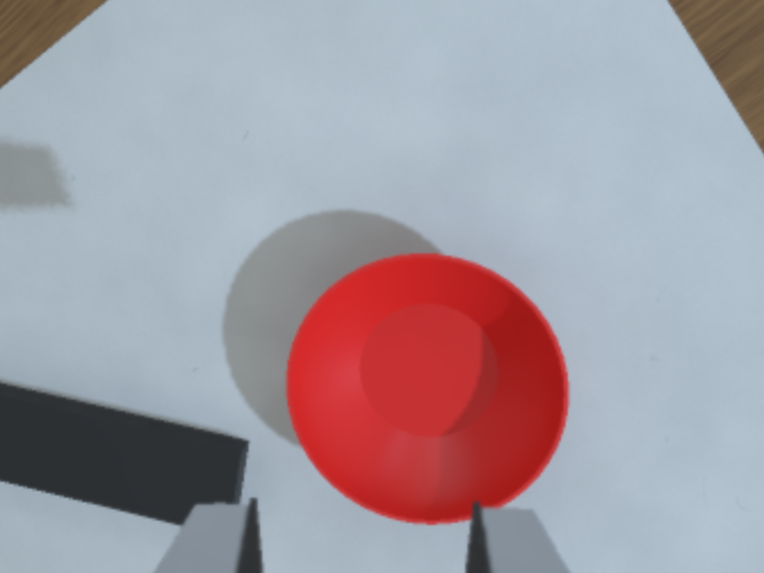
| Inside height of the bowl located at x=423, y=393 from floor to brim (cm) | 2.1 |
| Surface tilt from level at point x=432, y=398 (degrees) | 0 |
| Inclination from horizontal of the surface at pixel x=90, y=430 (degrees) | 1 |
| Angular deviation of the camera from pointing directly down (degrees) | 13 |
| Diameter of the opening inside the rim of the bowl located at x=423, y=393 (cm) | 8.2 |
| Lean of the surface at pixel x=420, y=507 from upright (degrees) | 32 |
